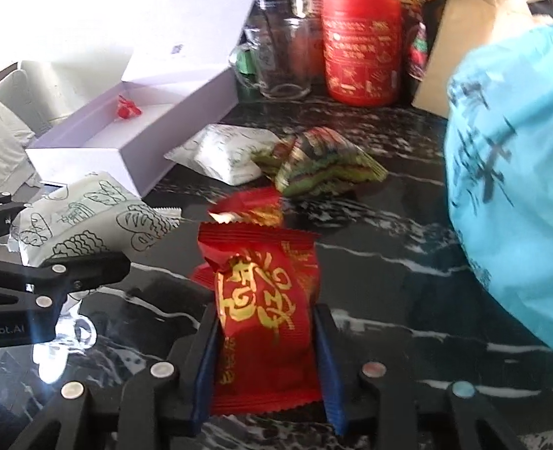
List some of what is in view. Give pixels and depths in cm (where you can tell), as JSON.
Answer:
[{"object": "red gold-lettered packet", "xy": [263, 310], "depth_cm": 9.9}, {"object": "open box", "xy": [134, 135]}]

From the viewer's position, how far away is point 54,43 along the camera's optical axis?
0.675 meters

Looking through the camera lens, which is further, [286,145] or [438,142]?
[438,142]

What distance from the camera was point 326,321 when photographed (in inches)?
3.96

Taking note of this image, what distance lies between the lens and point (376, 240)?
8.31 inches

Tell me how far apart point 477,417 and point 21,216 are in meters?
0.224

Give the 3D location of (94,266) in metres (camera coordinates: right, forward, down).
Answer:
(-0.093, 0.136, 0.021)

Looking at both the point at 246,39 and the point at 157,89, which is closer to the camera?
the point at 246,39

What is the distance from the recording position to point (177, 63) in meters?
0.406

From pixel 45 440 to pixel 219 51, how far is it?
45.4 cm

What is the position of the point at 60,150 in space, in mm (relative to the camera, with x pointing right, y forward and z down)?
(-237, 269, -83)

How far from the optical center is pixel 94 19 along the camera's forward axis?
60.3 cm

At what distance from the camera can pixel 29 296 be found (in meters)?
0.091

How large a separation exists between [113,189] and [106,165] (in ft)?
0.382

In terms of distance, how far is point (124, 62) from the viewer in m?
0.698

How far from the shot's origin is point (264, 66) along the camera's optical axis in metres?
0.379

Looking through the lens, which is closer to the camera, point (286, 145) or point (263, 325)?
point (263, 325)

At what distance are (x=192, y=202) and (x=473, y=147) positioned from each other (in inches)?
8.73
